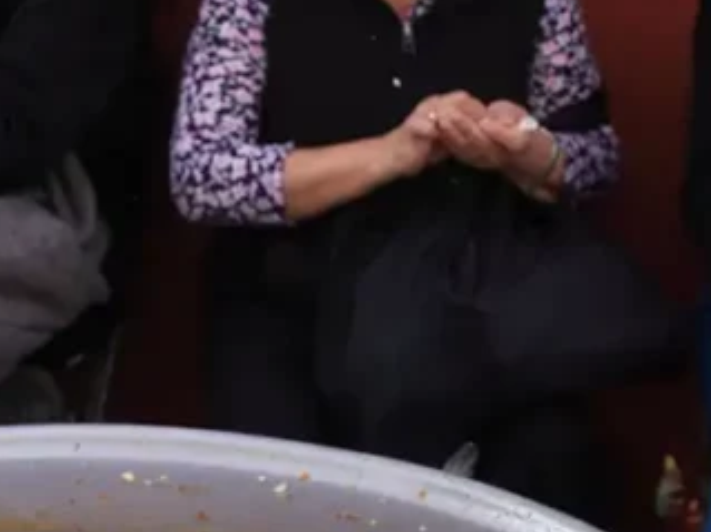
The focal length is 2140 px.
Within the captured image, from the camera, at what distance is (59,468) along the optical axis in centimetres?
180

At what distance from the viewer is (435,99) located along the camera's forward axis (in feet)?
9.01

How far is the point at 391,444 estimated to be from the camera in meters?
2.71

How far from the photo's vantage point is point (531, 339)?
2.71 metres

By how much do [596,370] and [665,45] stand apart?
0.65 meters

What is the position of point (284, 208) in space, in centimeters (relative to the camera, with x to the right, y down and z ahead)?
(-9, -8, 280)

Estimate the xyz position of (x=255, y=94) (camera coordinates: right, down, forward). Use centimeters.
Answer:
(-13, -23, 289)

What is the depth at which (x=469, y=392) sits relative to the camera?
8.89 feet

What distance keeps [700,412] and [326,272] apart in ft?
2.36

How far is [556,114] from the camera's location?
293 centimetres

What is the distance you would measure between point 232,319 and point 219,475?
45.2 inches

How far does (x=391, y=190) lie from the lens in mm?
2838

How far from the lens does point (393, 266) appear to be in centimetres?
277

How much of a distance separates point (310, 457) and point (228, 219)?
41.7 inches

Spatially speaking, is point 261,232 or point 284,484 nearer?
point 284,484

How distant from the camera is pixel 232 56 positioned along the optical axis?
2882mm

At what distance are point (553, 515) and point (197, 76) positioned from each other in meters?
1.31

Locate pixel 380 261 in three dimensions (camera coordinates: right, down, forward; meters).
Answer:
(0.03, -0.01, 2.79)

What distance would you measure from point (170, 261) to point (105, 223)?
401mm
